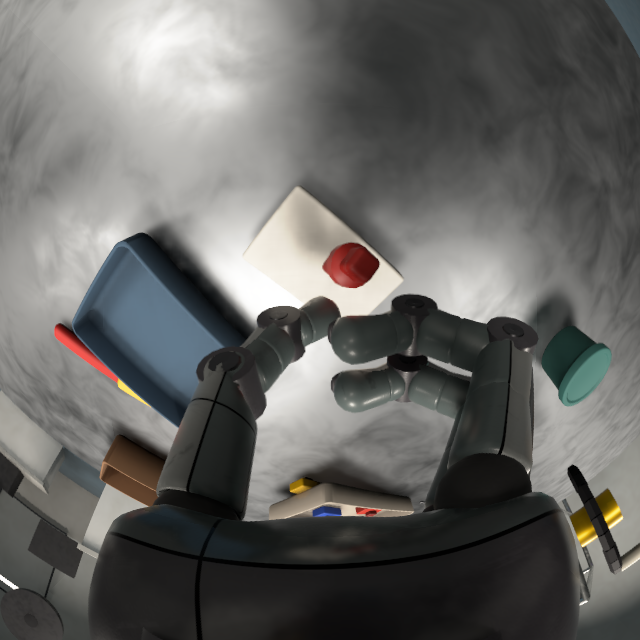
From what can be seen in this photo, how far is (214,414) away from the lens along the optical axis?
2.52 inches

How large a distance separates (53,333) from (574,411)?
2.232 feet

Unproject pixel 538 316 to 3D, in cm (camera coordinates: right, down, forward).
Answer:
(19.2, -0.3, 19.0)

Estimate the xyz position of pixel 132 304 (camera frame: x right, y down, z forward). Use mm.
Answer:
(-145, -12, 179)

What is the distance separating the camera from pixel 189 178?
14.1 cm

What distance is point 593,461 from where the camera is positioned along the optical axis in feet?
1.386

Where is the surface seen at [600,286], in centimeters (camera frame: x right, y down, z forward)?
(28.1, -3.4, 17.3)

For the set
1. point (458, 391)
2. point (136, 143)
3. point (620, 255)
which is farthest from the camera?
point (620, 255)

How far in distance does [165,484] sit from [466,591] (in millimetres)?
58

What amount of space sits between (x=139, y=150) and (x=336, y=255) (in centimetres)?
14.9

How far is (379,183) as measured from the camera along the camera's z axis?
0.476 feet

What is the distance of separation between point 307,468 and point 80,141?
1.259 ft

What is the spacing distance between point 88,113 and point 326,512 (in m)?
0.483

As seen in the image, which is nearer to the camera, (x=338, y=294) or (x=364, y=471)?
(x=338, y=294)

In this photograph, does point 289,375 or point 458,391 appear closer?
point 458,391

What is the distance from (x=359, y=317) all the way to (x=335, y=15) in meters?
0.176

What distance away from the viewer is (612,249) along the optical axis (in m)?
0.153

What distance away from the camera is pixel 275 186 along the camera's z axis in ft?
0.479

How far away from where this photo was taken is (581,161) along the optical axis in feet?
0.395

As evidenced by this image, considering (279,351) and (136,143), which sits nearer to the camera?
(279,351)

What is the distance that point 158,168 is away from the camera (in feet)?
0.444

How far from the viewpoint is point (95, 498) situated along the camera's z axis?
106.56 inches

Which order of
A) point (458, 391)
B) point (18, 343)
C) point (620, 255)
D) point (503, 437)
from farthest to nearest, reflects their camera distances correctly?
point (18, 343)
point (620, 255)
point (458, 391)
point (503, 437)
